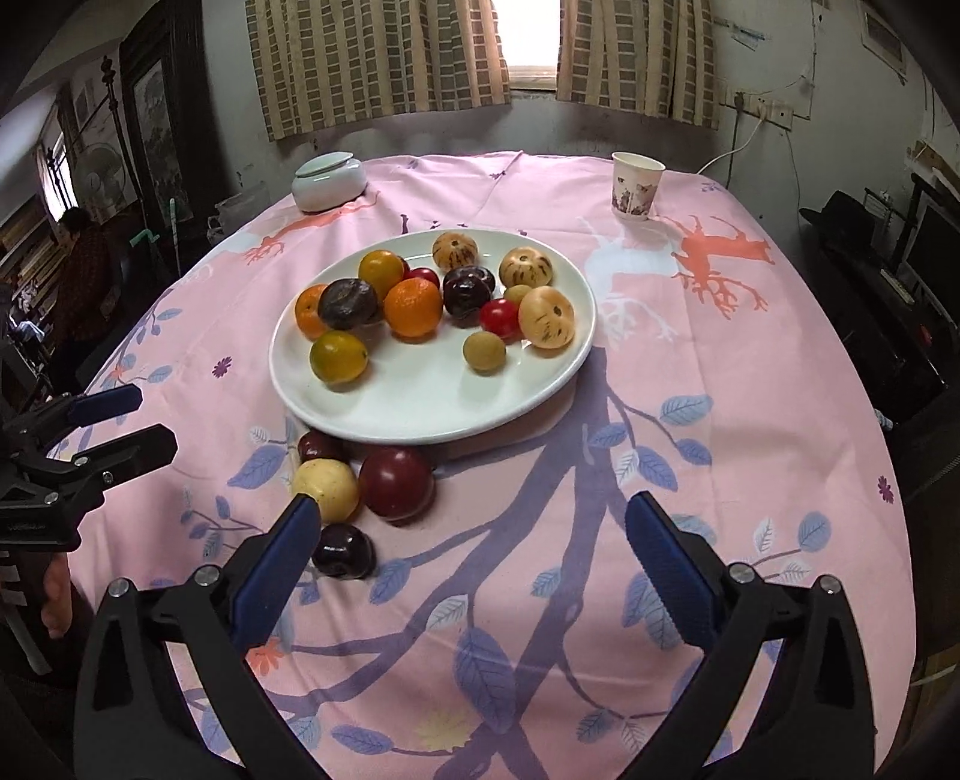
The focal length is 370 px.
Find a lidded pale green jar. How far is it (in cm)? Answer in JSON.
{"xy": [329, 180], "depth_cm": 50.9}
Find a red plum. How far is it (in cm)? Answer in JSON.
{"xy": [396, 482], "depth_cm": 17.9}
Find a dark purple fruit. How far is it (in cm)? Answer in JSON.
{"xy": [347, 303], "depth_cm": 24.6}
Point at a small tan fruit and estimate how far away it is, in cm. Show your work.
Pixel: (485, 353)
Edges: (484, 330), (484, 375)
Apparent size = 375 - 330 = 45 px
Actual size ≈ 3.0 cm
Distance from the camera = focal length × actual size / apparent size = 370 × 3.0 / 45 = 24.7 cm
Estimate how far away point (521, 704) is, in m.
0.125
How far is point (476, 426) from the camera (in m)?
0.192
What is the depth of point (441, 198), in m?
0.503
